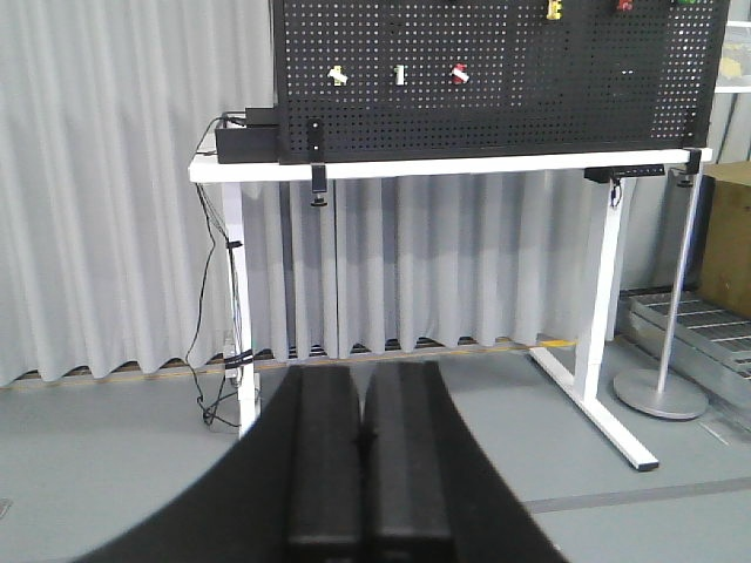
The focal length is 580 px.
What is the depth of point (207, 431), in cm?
172.3
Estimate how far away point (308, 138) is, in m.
1.19
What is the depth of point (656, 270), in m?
2.43
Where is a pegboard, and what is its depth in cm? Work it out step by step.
Position in the image: (599, 79)
Edge pixels: (277, 81), (714, 81)
Apparent size = 714 − 277 = 437 px
Real size ≈ 96.8 cm
Depth = focal length × real size ÷ apparent size = 580 × 96.8 ÷ 437 = 128.5 cm
